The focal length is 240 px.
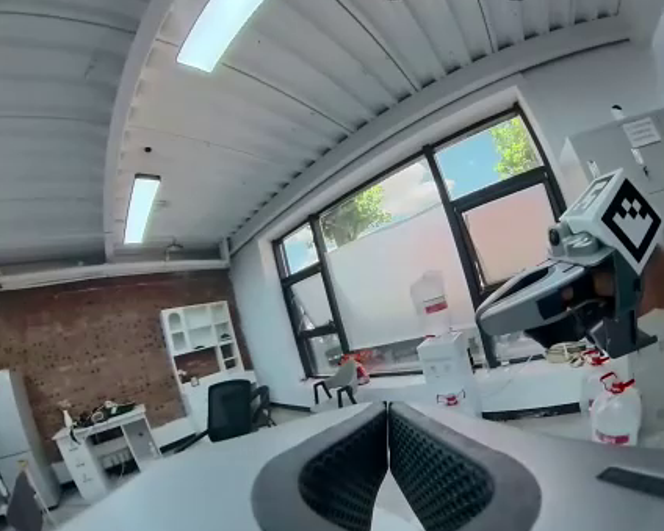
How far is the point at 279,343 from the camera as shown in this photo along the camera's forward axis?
369.2cm

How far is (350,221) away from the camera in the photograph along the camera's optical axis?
308.3 cm

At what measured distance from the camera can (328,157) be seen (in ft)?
8.731

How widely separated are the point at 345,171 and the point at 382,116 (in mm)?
716

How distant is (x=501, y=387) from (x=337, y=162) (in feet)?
9.112

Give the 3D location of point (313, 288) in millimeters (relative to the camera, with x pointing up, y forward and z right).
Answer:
(-349, 3593, -273)

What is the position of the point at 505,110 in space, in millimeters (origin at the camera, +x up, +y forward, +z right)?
(1576, 1710, 1568)

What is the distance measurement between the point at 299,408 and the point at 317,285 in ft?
6.510

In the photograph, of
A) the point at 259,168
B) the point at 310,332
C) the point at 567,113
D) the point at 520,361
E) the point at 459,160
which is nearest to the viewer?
the point at 567,113

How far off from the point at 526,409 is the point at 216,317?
4.428 meters

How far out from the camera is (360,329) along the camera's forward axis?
9.912 feet

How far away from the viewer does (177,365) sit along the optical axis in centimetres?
333.8

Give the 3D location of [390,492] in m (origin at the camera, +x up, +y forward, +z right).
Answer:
(-1.583, 1.195, 0.325)

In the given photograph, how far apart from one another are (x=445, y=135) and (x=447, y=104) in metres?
0.365

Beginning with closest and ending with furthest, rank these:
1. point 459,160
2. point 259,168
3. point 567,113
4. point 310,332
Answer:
point 567,113 < point 459,160 < point 259,168 < point 310,332

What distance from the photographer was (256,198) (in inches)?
129.06

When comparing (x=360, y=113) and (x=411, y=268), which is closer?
(x=360, y=113)

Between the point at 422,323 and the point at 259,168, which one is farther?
the point at 259,168

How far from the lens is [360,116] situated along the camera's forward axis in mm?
2190

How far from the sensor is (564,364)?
1.222 metres

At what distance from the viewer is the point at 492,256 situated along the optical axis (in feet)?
6.287

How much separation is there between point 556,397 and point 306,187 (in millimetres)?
3353
